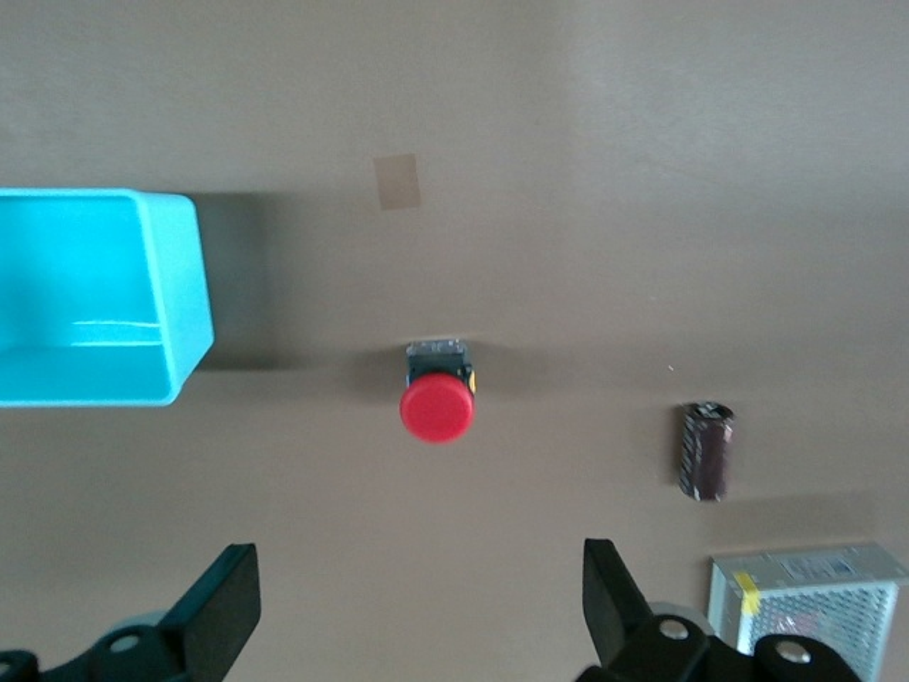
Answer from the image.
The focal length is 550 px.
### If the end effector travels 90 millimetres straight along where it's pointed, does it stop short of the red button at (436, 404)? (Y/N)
Y.

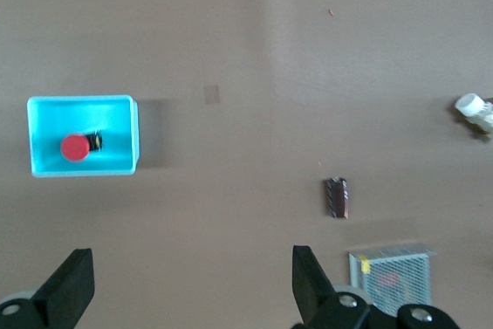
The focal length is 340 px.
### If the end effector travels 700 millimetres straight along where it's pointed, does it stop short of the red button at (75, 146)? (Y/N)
N.

